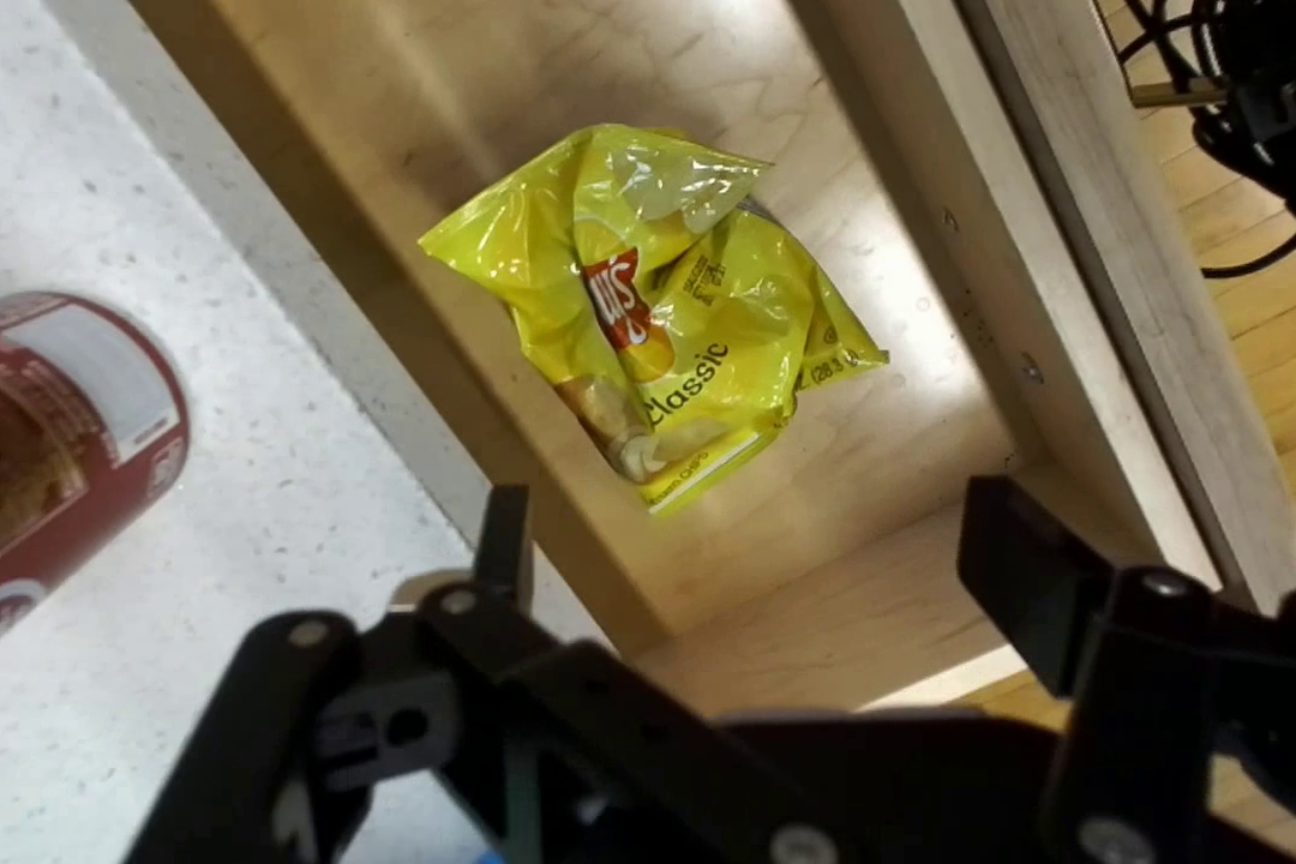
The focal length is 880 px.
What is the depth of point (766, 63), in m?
0.313
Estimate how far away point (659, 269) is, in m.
0.297
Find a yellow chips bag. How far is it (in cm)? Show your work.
Location: (681, 313)
Edge pixels: (553, 147), (762, 445)
Apparent size = sqrt((762 - 553)**2 + (445 - 147)**2) = 364 px
Actual size ~ 13.0 cm
Depth = focal length * actual size / apparent size = 880 * 13.0 / 364 = 31.4 cm
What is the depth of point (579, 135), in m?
0.282
